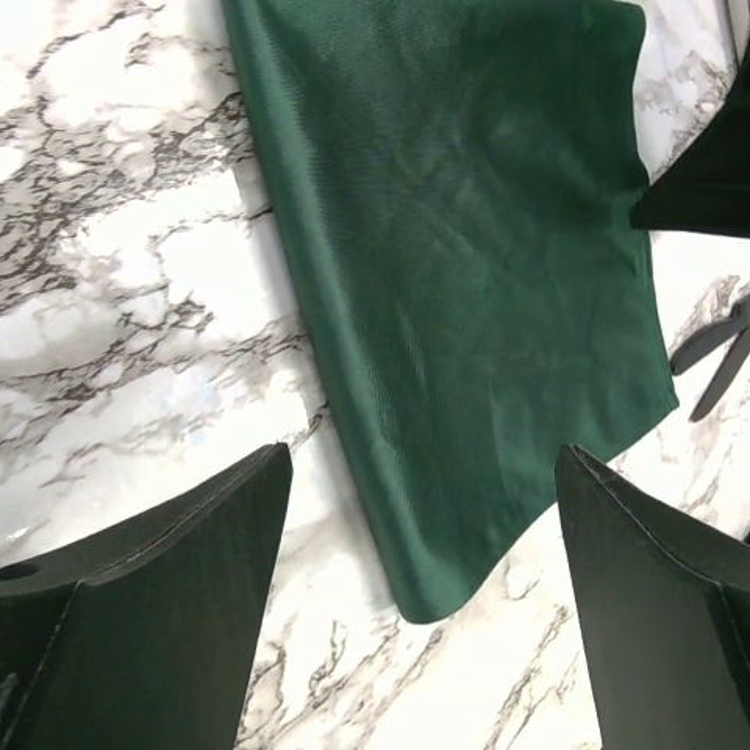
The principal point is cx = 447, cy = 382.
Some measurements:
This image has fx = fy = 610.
- Using the camera's axis convention (x right, y down, z forward), give the vector in centimetres that goes from the gripper's fingertips to the marble.
= (-3.2, 0.5, -0.8)
